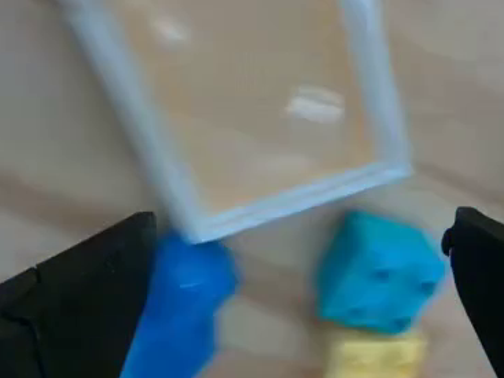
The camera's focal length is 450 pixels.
<question>Numbering them 1 and 2 from the left in this photo, which gets number 1, the blue blocks near [374, 271] or the beige tile near [235, 76]?</question>
<answer>The beige tile</answer>
<question>Turn the image upside down: which of the blue blocks near [374, 271] or the beige tile near [235, 76] would now appear lower?</question>
<answer>The beige tile</answer>
<question>If someone meant to list the beige tile near [235, 76] and the blue blocks near [374, 271] from right to left but mistakenly went left to right, which would they name first, the beige tile near [235, 76] or the blue blocks near [374, 271]?</question>
<answer>The beige tile</answer>
